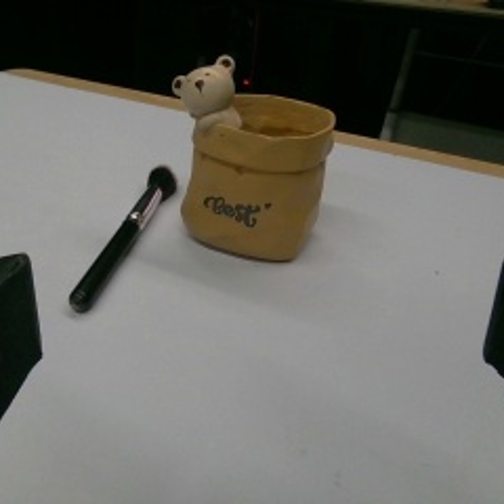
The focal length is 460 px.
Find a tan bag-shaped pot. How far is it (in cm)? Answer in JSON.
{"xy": [248, 208], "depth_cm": 24.7}
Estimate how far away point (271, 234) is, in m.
0.254
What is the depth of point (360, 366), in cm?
20.4
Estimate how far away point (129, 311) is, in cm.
23.0
